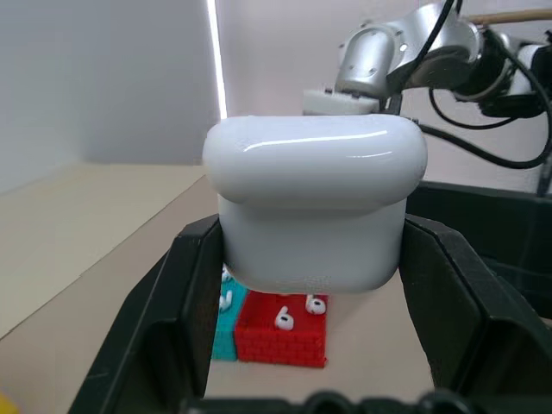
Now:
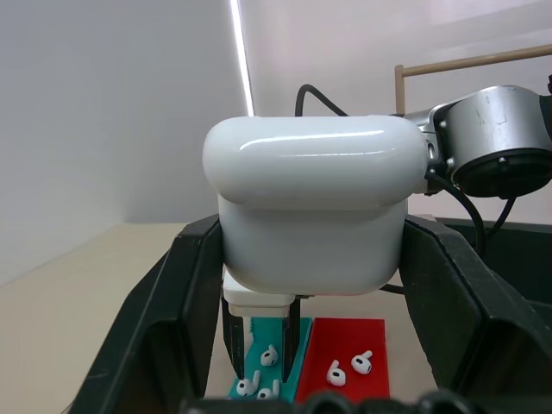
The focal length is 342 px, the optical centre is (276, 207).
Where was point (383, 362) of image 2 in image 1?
hidden
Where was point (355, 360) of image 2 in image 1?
hidden
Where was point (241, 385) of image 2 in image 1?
hidden
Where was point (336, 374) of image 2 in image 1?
hidden
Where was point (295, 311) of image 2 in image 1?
hidden
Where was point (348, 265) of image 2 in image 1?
moved
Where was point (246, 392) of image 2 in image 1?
hidden
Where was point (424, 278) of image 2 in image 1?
on the gripper
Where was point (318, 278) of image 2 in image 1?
moved
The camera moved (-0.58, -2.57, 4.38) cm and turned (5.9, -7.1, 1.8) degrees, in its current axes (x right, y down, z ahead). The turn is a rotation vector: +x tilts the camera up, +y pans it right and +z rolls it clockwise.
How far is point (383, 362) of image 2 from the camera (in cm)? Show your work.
Same point in image 1: hidden, so can't triangulate
Depth by eye ≈ 30.0 cm
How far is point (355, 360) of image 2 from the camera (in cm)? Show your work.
Same point in image 1: hidden, so can't triangulate
Depth by eye ≈ 30.2 cm
